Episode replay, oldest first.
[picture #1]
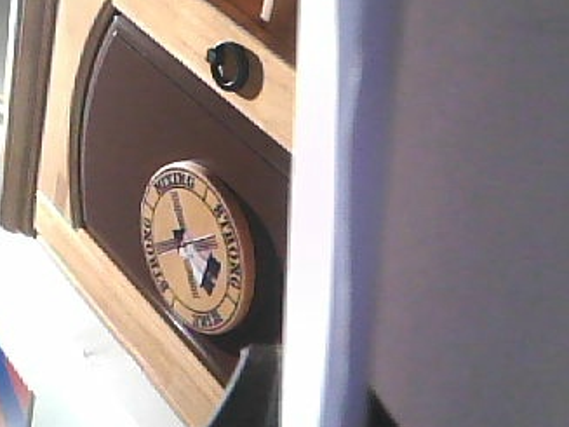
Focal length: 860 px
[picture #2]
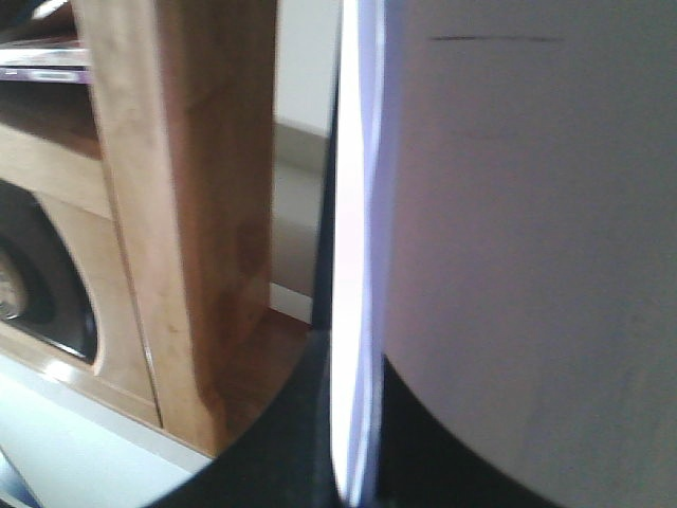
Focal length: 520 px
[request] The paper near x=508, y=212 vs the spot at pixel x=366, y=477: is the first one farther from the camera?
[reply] yes
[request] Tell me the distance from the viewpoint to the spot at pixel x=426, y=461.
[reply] 6.9 centimetres
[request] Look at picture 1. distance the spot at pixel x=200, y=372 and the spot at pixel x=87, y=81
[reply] 37.9 centimetres
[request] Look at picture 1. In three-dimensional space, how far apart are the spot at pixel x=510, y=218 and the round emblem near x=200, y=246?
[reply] 69.0 centimetres
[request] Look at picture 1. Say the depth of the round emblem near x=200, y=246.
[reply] 89.5 centimetres
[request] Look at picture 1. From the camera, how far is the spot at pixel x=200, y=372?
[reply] 99.0 centimetres
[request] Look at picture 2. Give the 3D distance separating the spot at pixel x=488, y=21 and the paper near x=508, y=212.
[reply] 8.3 centimetres
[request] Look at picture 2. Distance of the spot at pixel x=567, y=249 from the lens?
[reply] 24.6 centimetres
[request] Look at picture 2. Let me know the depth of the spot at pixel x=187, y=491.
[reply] 6.1 centimetres
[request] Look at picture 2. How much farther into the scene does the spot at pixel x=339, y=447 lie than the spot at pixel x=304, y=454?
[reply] 2.3 centimetres
